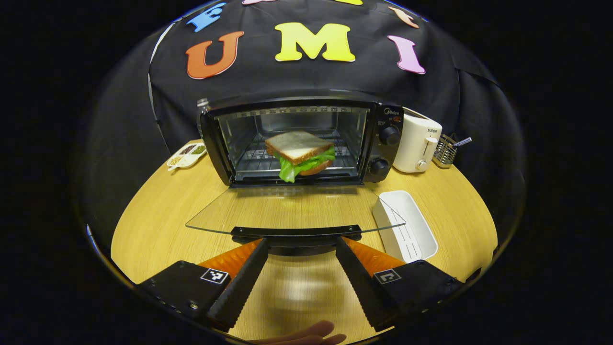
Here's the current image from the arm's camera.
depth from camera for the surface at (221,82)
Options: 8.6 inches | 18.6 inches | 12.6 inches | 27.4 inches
18.6 inches
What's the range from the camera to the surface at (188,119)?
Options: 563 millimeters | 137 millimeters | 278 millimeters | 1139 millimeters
563 millimeters
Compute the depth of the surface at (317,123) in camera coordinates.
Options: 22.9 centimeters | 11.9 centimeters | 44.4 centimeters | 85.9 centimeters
44.4 centimeters
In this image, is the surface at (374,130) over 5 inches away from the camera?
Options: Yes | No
Yes
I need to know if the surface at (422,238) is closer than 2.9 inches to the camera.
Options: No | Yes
No
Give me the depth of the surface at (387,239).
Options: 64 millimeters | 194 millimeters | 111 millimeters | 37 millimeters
194 millimeters
